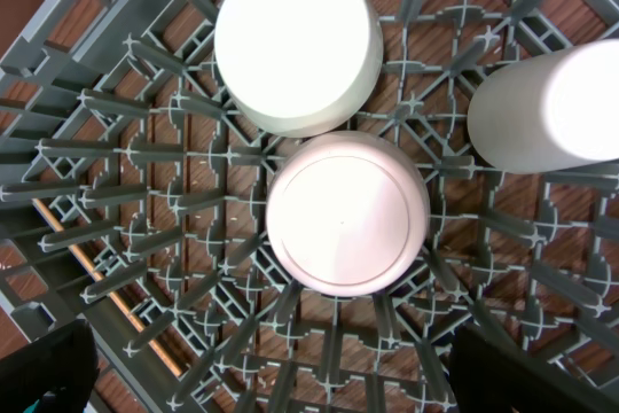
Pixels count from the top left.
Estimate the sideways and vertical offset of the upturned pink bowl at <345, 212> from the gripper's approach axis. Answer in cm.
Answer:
right: 4.5 centimeters, then down: 2.9 centimeters
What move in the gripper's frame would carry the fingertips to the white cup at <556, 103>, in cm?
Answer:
right: 13.9 centimeters, then up: 4.1 centimeters, then forward: 11.4 centimeters
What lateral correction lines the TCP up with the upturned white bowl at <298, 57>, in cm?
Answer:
right: 1.5 centimeters
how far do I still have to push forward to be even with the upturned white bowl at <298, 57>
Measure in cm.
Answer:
about 17.3 centimeters
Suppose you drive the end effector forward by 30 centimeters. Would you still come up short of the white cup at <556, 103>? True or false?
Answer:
false
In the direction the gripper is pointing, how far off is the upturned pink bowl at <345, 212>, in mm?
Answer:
about 136 millimeters
